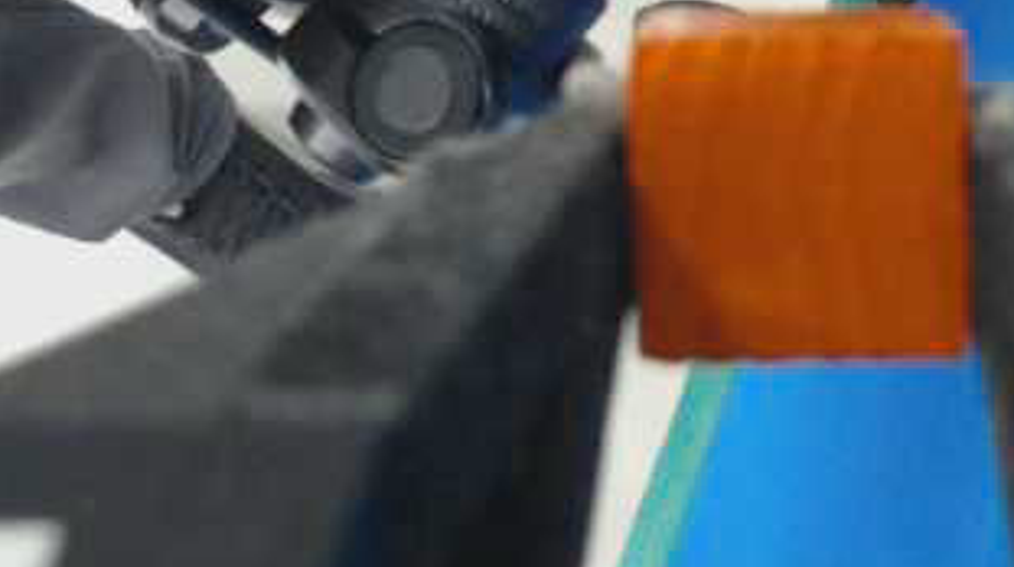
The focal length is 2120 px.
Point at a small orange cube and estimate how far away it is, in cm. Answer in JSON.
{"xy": [800, 187], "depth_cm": 15.5}
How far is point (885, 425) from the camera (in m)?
0.436
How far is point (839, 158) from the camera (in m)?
0.155
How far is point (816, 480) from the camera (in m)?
0.437
